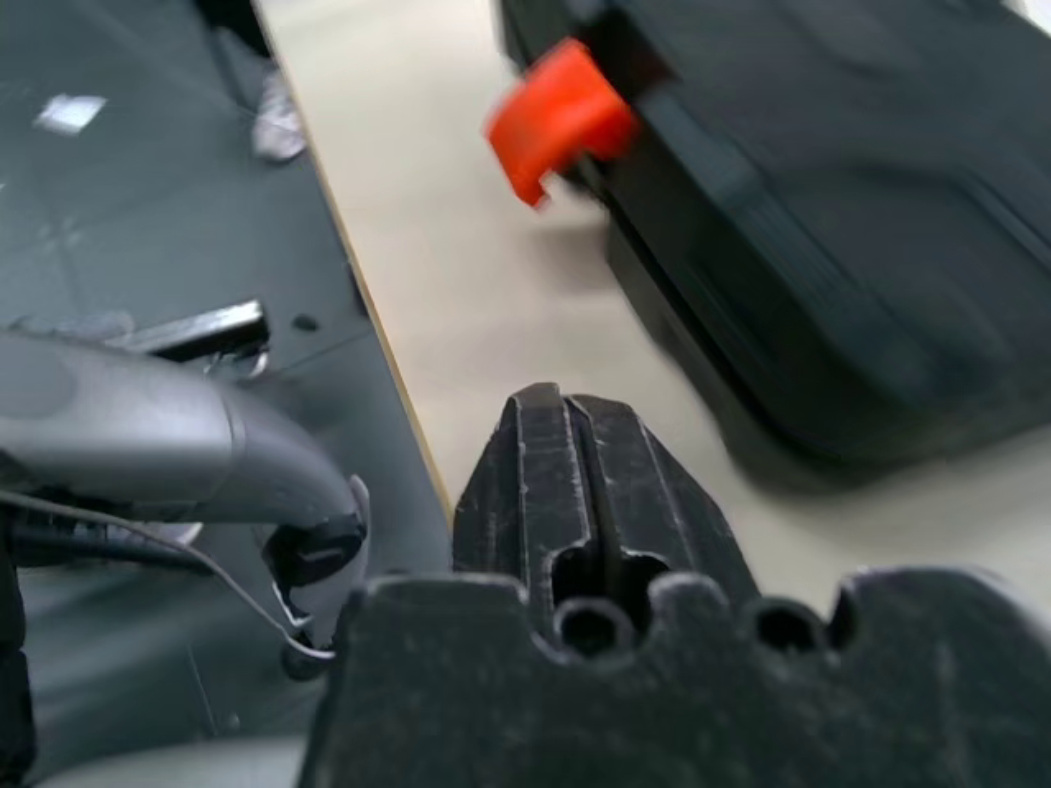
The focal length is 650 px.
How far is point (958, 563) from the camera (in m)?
0.167
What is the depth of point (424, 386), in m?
0.191
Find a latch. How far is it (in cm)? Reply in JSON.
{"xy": [559, 115], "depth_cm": 17.3}
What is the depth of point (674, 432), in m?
0.184
